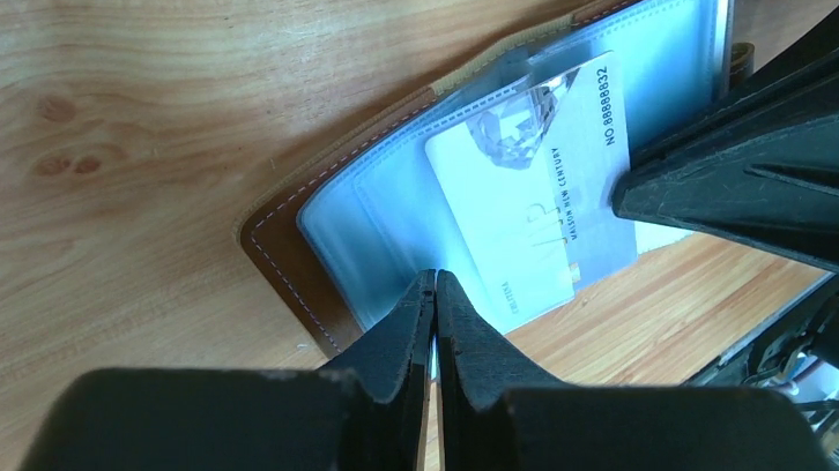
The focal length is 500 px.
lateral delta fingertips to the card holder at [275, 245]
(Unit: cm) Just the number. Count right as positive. -3.7
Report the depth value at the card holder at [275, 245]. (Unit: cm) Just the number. 11.9
